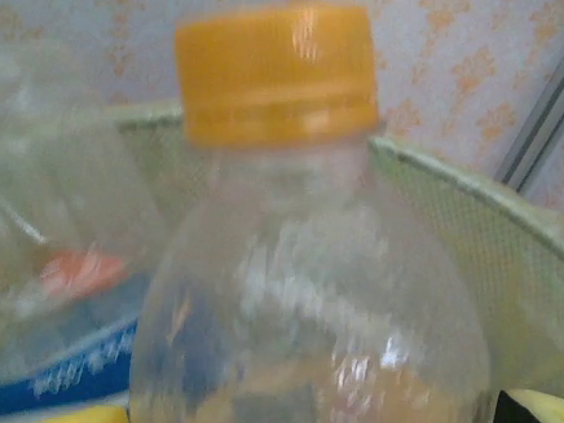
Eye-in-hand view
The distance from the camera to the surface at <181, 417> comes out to 9.2 cm.
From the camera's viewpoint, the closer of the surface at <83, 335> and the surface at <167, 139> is the surface at <83, 335>.
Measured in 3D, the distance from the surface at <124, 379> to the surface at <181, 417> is 3.9 cm.
